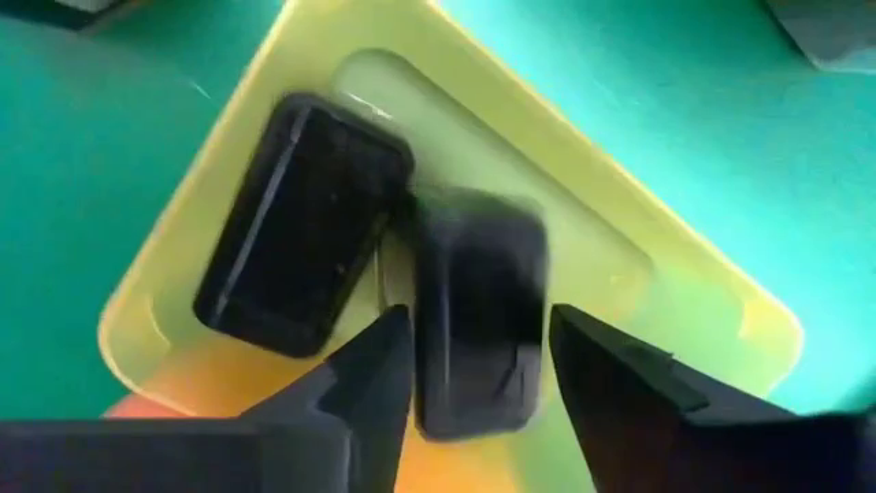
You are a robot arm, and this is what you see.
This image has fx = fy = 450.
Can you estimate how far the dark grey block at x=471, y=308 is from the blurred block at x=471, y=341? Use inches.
about 0.3 inches
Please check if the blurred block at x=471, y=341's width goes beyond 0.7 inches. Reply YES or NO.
YES
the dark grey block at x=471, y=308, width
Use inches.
about 1.3 inches
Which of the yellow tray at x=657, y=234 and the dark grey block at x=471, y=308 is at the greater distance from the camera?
the yellow tray
